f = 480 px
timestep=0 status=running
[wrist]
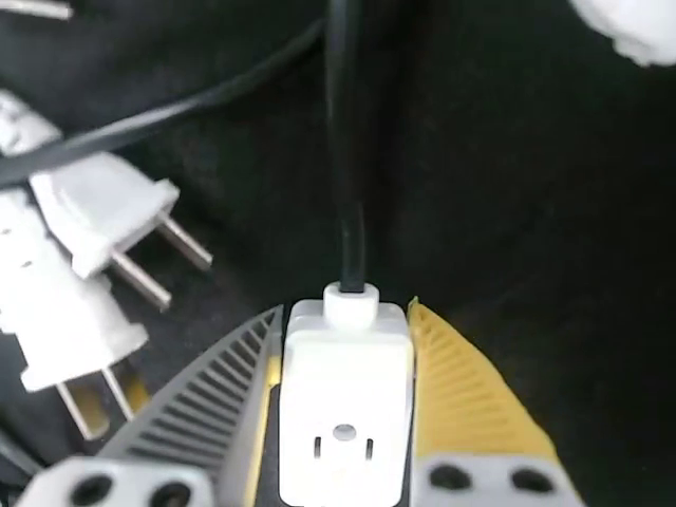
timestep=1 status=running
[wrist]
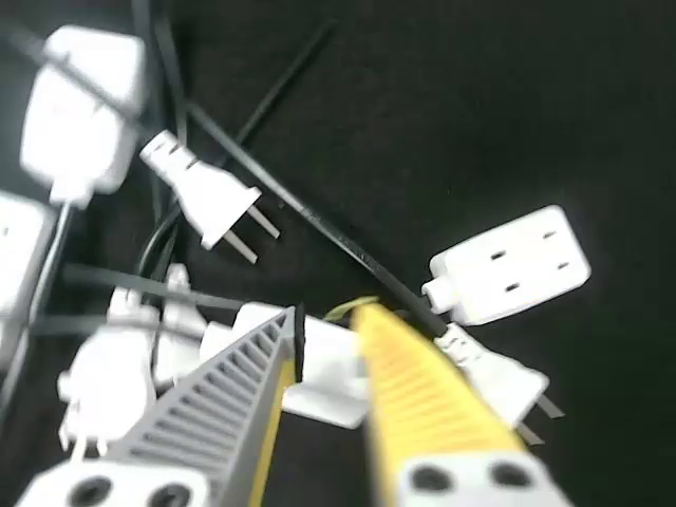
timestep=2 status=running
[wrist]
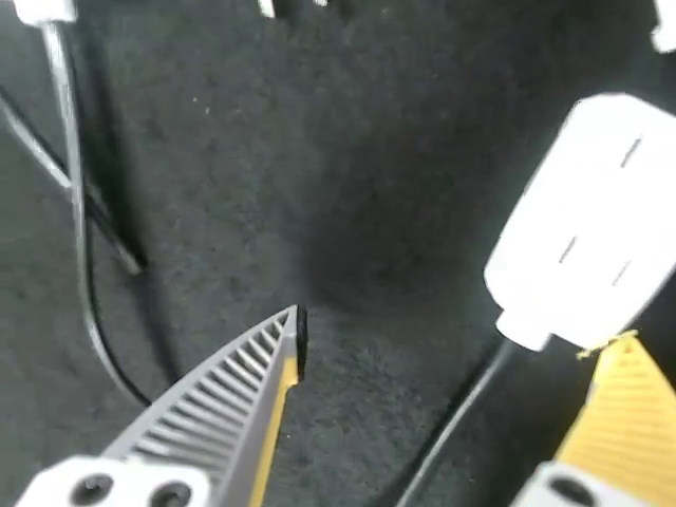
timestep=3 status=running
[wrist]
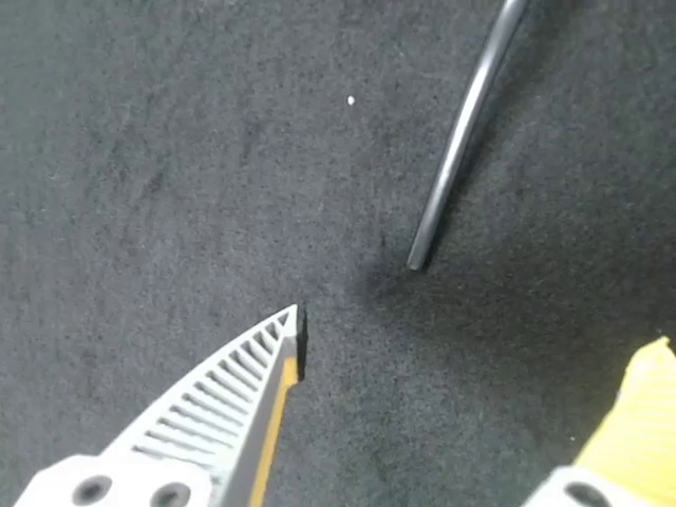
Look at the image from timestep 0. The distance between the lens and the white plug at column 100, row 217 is 93 millimeters.
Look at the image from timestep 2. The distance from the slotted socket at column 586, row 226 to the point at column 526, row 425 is 61 millimeters.
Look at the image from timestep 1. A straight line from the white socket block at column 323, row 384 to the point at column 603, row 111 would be 165 millimeters long.
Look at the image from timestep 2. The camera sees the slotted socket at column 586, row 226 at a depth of 103 millimeters.
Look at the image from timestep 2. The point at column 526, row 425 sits 132 millimeters from the camera.
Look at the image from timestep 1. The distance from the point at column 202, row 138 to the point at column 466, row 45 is 118 millimeters.
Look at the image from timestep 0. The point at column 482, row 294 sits 120 millimeters from the camera.
